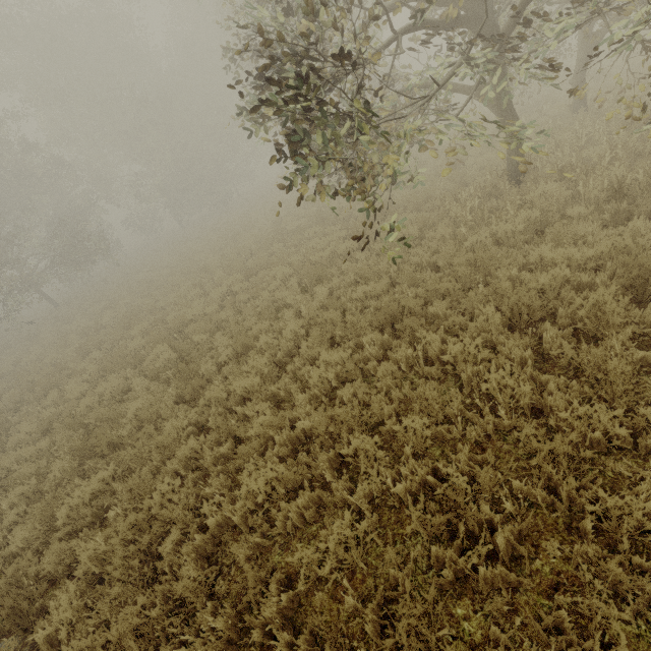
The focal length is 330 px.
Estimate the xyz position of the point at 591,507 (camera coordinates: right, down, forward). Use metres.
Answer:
(2.29, 1.56, 2.80)

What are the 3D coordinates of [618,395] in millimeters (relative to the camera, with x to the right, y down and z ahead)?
(3118, 740, 3459)

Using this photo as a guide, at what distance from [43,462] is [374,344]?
26.0ft

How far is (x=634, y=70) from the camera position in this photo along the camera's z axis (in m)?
12.2

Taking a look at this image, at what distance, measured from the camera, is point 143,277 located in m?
21.3

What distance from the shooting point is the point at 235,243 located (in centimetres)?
1759

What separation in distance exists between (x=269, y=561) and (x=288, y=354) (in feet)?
13.3

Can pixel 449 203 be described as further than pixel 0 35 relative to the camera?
No

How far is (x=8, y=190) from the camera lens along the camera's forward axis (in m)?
21.8

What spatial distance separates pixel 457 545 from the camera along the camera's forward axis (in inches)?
125

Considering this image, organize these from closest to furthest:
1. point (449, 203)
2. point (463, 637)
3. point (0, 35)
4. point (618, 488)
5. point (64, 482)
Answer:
point (463, 637), point (618, 488), point (64, 482), point (449, 203), point (0, 35)

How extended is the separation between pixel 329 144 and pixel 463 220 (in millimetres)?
4101

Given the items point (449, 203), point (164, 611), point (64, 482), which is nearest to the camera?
point (164, 611)

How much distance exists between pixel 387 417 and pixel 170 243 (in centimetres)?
2999

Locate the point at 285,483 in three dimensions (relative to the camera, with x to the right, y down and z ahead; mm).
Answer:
(-560, 2204, 4535)

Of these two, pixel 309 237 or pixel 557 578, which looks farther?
pixel 309 237

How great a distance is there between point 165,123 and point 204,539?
30.3m

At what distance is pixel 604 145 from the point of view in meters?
8.20

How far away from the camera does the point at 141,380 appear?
9.26 meters

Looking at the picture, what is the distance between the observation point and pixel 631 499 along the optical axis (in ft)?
9.70

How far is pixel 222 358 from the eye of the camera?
7891mm

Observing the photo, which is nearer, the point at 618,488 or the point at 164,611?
the point at 618,488

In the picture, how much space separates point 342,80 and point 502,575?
7.41 m
